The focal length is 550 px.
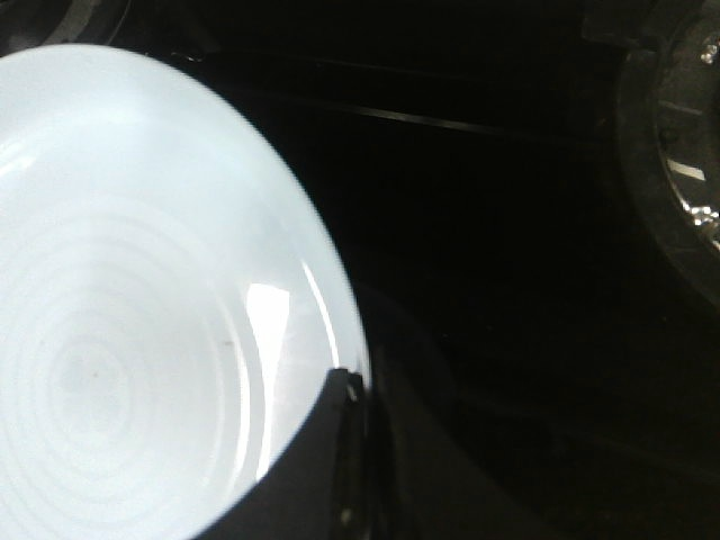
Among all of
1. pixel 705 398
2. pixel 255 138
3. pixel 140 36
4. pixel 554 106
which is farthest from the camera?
pixel 140 36

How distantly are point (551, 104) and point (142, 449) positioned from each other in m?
0.192

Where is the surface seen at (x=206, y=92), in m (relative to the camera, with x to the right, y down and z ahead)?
(-0.037, -0.040, 0.137)

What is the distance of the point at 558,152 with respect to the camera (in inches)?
8.57

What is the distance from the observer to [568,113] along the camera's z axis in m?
0.221

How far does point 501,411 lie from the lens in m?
0.194

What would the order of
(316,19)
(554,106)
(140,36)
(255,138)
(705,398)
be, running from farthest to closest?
(140,36) → (316,19) → (554,106) → (705,398) → (255,138)

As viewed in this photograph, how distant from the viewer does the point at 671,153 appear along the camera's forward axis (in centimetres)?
19.8

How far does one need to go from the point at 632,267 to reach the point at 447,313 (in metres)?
0.067

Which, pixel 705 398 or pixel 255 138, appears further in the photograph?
pixel 705 398

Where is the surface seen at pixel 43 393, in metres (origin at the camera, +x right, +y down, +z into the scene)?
(-0.087, 0.038, 0.156)

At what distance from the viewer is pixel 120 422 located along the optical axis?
0.149 metres

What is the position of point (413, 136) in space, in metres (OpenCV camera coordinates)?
(0.024, -0.051, 0.233)

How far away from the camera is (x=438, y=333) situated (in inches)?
8.15

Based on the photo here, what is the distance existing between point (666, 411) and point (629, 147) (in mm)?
91

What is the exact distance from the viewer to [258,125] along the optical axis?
0.255 metres

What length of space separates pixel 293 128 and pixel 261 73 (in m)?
0.037

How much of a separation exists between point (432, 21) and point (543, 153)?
8.1 cm

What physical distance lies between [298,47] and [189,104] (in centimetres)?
13.9

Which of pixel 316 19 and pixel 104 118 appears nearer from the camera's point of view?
pixel 104 118

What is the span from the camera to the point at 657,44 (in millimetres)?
209

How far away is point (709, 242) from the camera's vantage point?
0.186 meters

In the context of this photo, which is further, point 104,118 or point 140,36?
point 140,36
